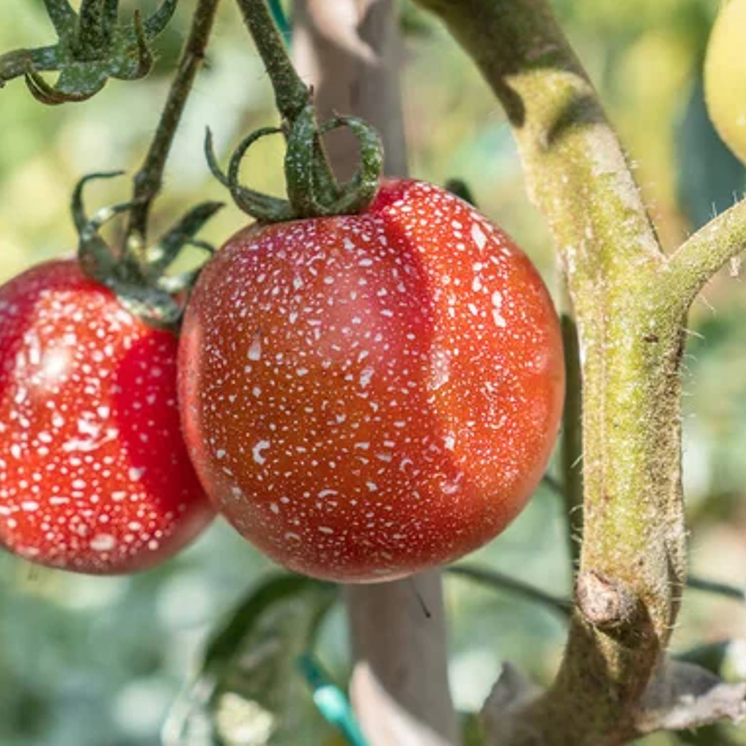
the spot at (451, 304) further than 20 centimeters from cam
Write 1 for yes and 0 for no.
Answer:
1
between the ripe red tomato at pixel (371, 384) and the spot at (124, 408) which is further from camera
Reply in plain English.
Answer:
Given the ripe red tomato at pixel (371, 384) and the spot at (124, 408), the farther one from the lens is the spot at (124, 408).
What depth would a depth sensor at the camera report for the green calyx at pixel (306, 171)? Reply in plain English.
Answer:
From the lens, the green calyx at pixel (306, 171) is about 34.2 centimeters away.
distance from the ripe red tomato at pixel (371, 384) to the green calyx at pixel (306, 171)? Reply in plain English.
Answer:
A straight line from the ripe red tomato at pixel (371, 384) to the green calyx at pixel (306, 171) would be 3.8 centimeters long.
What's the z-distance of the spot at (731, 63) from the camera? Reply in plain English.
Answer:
The z-distance from the camera to the spot at (731, 63) is 28.2 centimeters.
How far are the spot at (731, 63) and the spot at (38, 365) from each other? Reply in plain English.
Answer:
The distance from the spot at (731, 63) to the spot at (38, 365) is 15.5 centimeters.
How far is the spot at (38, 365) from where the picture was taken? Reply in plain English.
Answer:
From where the picture was taken, the spot at (38, 365) is about 39.1 centimeters away.
